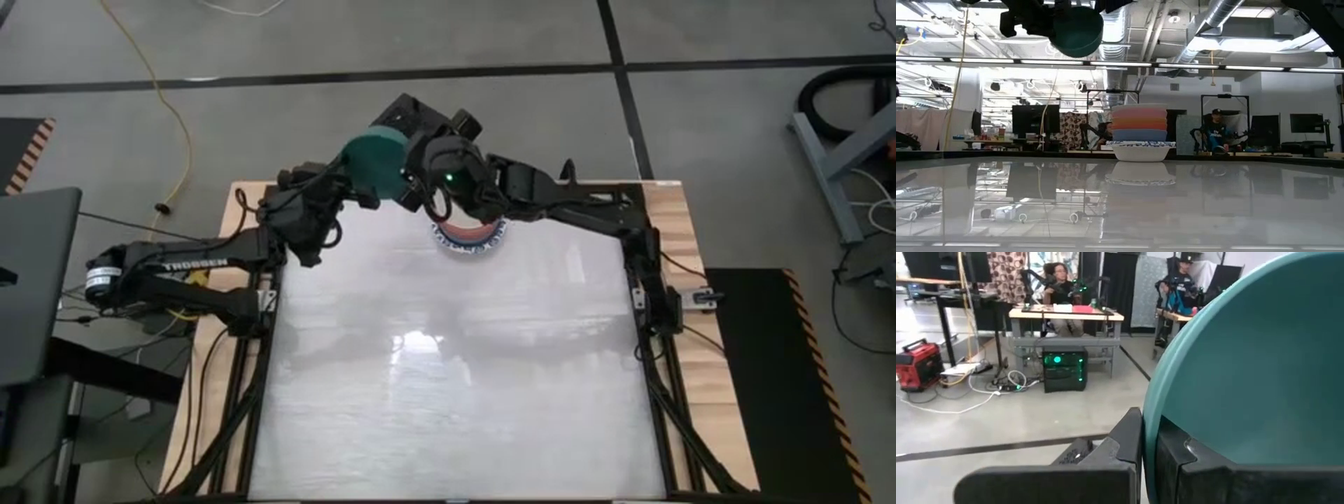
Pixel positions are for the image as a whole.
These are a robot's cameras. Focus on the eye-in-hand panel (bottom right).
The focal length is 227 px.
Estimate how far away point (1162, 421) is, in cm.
8.8
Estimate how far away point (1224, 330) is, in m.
0.112
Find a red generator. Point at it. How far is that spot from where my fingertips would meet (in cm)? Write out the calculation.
Where the fingertips would meet: pixel (1143, 419), depth ≈ 11.0 cm
Red generator: pixel (918, 363), depth ≈ 216.9 cm
Ahead = object depth - fingertip depth = 216.9 - 11.0 = 205.9 cm
Right of the fingertips ≈ -198.0 cm
Down from the fingertips ≈ -17.9 cm
Straight-line distance = √(ahead² + right² + down²) = √(205.9² + (-198.0)² + (-17.9)²) = 286.2 cm
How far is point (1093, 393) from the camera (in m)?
2.514
